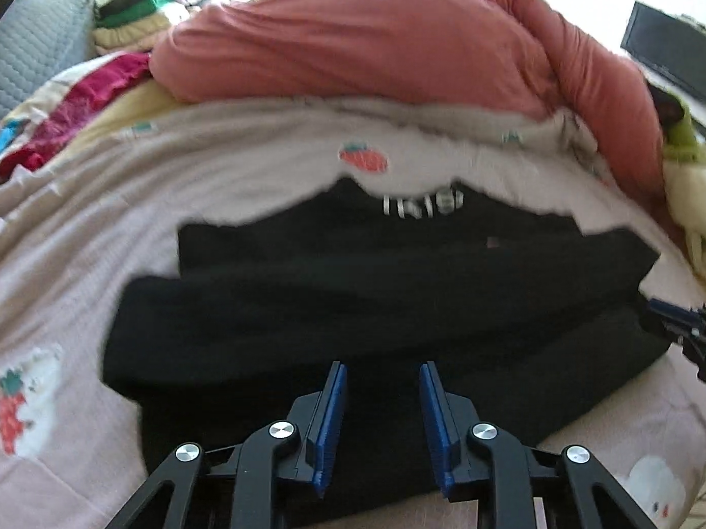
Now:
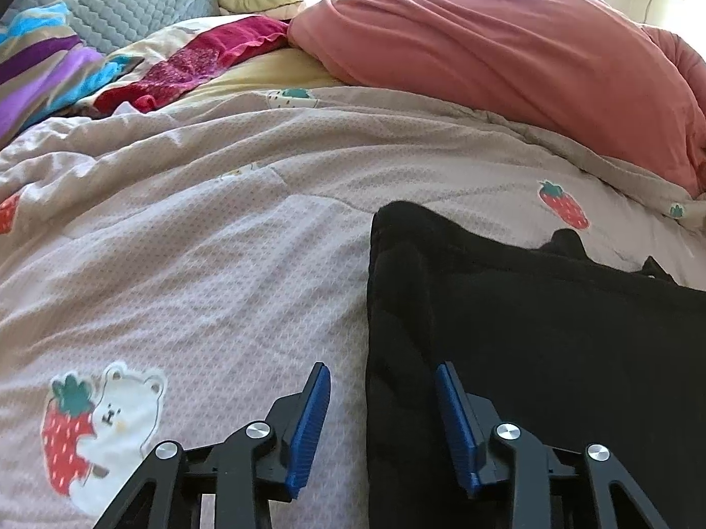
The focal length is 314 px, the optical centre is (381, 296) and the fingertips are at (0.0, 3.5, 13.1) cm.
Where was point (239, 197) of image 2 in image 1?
[97, 221]
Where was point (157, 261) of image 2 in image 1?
[52, 278]
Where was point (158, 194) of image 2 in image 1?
[48, 233]
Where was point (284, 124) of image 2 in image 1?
[126, 158]
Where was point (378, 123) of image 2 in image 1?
[193, 138]
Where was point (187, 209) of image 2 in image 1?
[66, 237]
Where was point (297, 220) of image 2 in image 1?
[133, 225]
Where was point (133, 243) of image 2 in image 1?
[36, 271]
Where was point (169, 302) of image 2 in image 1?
[61, 301]
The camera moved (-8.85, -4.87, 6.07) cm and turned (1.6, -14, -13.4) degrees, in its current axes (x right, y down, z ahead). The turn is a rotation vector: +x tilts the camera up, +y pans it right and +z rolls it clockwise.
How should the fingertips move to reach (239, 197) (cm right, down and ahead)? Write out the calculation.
Same point in image 1: (97, 221)
Lens distortion: too large to triangulate
Depth by eye ~ 19.3 cm
Right of the camera ~ -9.8 cm
Down from the camera ~ -6.9 cm
Offset = (right, down, depth) - fingertips = (-9.8, -6.9, 19.3) - (0.0, 3.5, 13.1) = (-9.8, -10.4, 6.2) cm
Between the fingers? no
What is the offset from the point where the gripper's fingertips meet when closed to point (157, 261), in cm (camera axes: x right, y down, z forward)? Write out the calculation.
Same point in image 1: (52, 278)
Lens distortion: too large to triangulate
Depth by eye ~ 15.9 cm
Right of the camera ~ -14.0 cm
Down from the camera ~ -2.2 cm
Offset = (right, down, depth) - fingertips = (-14.0, -2.2, 15.9) - (0.0, 3.5, 13.1) = (-14.0, -5.7, 2.8) cm
Between the fingers? no
